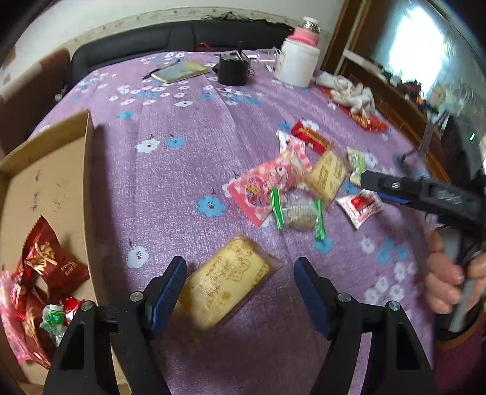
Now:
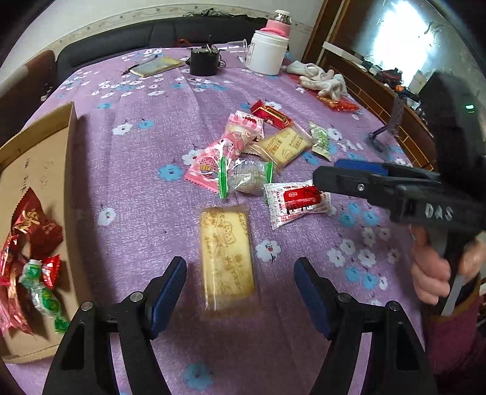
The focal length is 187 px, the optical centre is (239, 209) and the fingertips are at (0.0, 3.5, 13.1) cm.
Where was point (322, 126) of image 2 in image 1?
[359, 152]
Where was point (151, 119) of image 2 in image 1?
[181, 136]
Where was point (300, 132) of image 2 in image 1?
[339, 158]
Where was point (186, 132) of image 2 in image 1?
[223, 156]
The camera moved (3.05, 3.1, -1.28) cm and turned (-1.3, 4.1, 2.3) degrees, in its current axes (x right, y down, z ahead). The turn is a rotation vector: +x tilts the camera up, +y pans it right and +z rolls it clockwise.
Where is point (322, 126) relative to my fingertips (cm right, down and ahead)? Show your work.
Same point in image 1: (359, 152)
Lens distortion: too large to triangulate
Depth by eye ≈ 25.4 cm
Right of the camera ≈ 13.0 cm
Down from the camera ≈ -13.0 cm
From the fingertips = (right, down, depth) - fingertips = (13.0, -13.0, 25.4) - (0.0, 3.5, 13.1) = (13.0, -16.5, 12.3) cm
Between the fingers? no
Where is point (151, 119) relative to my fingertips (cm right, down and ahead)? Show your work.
Same point in image 1: (181, 136)
Lens distortion: too large to triangulate
Depth by eye ≈ 20.2 cm
Right of the camera ≈ -11.5 cm
Down from the camera ≈ -11.6 cm
From the fingertips = (right, down, depth) - fingertips = (-11.5, -11.6, 20.2) - (0.0, 3.5, 13.1) = (-11.5, -15.1, 7.1) cm
Between the fingers? no
